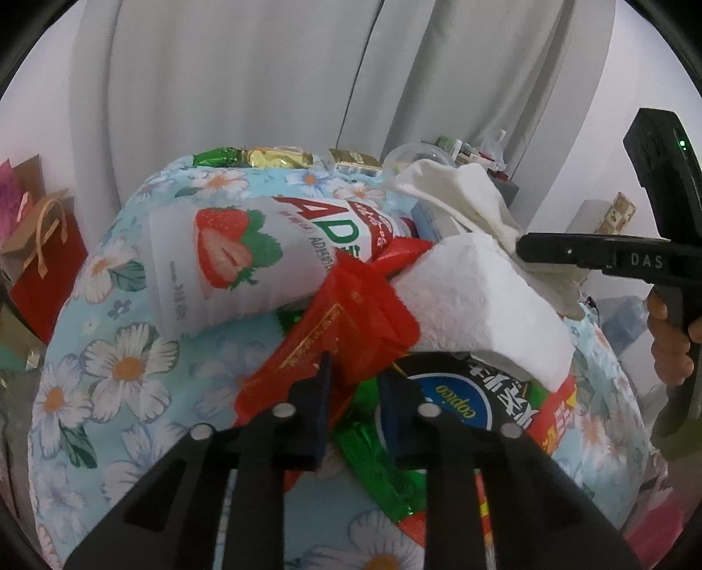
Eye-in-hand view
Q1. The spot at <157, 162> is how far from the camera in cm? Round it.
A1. Estimated at 70 centimetres.

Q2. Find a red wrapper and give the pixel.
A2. <347, 325>

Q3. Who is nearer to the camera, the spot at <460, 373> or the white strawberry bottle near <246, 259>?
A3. The white strawberry bottle near <246, 259> is closer to the camera.

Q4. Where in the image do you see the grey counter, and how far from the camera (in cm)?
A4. I can't see the grey counter here.

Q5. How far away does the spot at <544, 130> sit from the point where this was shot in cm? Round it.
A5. Depth: 103 centimetres.

